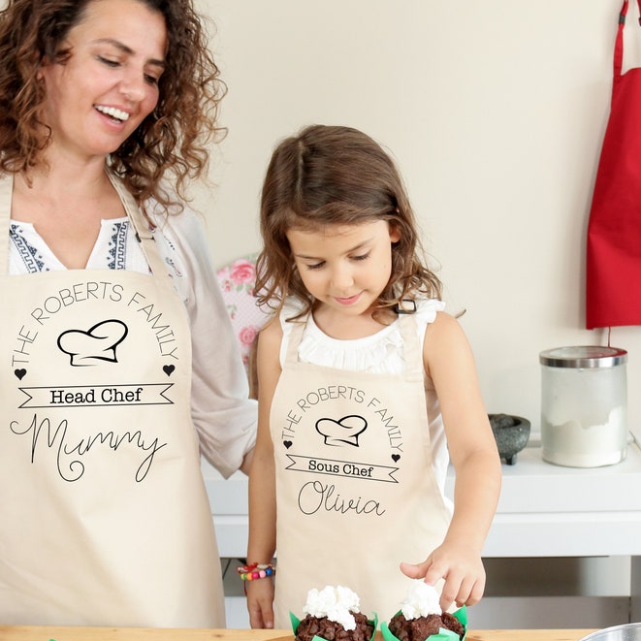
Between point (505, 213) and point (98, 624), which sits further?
point (505, 213)

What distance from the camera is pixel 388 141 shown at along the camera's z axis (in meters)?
2.76

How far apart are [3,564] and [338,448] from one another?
52 centimetres

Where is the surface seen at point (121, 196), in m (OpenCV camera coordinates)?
(-0.32, -0.20, 1.57)

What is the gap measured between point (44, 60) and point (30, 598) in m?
0.80

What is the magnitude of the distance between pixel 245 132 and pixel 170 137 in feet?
3.85

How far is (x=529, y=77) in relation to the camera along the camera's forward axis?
2.73 m

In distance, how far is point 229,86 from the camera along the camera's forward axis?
109 inches

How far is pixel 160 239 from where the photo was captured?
5.19 ft

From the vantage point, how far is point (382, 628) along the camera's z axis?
103 centimetres

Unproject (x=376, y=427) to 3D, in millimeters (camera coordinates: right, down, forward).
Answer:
(83, 158, 1453)

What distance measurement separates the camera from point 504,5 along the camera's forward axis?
8.84 ft

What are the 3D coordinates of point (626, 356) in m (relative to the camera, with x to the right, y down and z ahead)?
(0.79, 0.09, 2.55)

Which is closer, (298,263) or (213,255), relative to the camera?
(298,263)

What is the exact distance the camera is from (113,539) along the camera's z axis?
56.5 inches

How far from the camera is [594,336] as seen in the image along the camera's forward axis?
2.80 meters

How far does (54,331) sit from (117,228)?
206mm

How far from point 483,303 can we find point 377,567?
4.88ft

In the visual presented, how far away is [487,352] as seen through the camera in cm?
282

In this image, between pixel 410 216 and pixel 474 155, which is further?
pixel 474 155

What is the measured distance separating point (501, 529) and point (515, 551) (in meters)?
0.06
